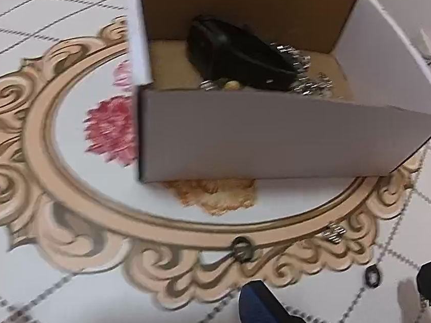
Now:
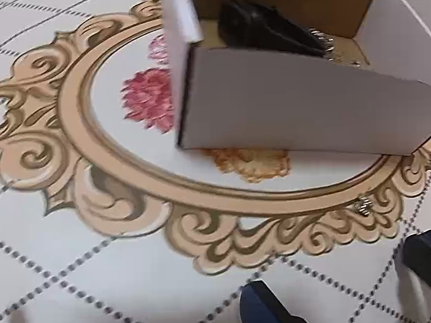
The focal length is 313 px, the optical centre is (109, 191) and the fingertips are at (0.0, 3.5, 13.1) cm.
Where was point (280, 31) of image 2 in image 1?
[248, 54]
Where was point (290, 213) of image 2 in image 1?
[254, 245]
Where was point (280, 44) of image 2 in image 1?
[246, 70]
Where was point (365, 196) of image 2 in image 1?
[336, 223]
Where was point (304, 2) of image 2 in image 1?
[277, 19]
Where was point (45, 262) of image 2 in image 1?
[9, 296]
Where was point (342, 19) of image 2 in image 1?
[318, 34]
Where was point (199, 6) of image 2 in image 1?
[159, 35]
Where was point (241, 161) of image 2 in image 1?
[204, 193]
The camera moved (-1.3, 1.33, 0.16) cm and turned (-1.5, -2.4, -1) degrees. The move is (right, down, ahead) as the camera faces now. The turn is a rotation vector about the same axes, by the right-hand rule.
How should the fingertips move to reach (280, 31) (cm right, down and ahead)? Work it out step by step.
Same point in image 1: (248, 54)
Lens distortion: too large to triangulate
Depth by eye ≈ 17.4 cm
Right of the camera ≈ 11.9 cm
Down from the camera ≈ -11.2 cm
Offset = (right, down, depth) − fingertips = (11.9, -11.2, 17.4) − (0.0, 3.5, 13.1) = (11.9, -14.7, 4.3) cm
Between the fingers? no
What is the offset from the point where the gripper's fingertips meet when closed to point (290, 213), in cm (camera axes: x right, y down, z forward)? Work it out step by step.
Same point in image 1: (254, 245)
Lens distortion: too large to triangulate
Depth by eye ≈ 13.8 cm
Right of the camera ≈ 9.1 cm
Down from the camera ≈ 1.1 cm
Offset = (right, down, depth) − fingertips = (9.1, 1.1, 13.8) − (0.0, 3.5, 13.1) = (9.1, -2.4, 0.7) cm
Between the fingers? no
